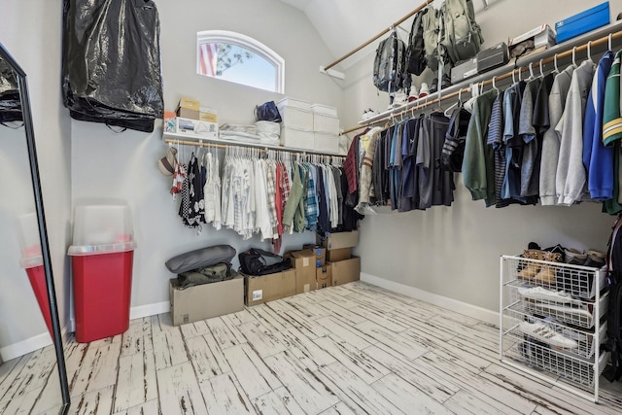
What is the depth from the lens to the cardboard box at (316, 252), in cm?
319.2
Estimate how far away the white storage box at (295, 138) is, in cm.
295.3
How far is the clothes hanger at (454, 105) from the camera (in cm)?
222.7
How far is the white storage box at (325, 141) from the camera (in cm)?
319.6
